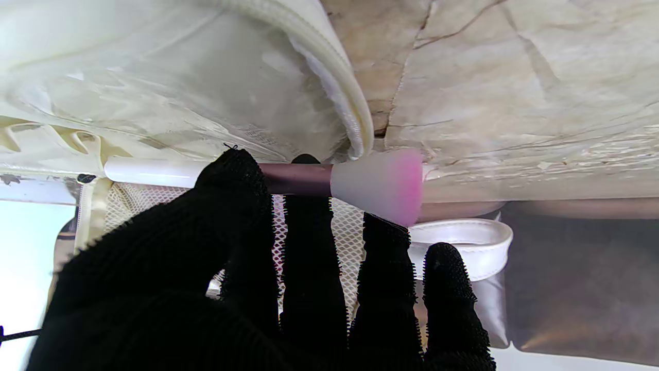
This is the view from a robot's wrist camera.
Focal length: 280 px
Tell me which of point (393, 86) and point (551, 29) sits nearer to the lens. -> point (551, 29)
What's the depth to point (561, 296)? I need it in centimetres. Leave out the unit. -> 39.2
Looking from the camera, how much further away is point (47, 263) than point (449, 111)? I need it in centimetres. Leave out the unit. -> 68.4
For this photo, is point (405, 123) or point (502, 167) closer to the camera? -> point (405, 123)
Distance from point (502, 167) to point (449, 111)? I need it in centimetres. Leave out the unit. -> 12.2
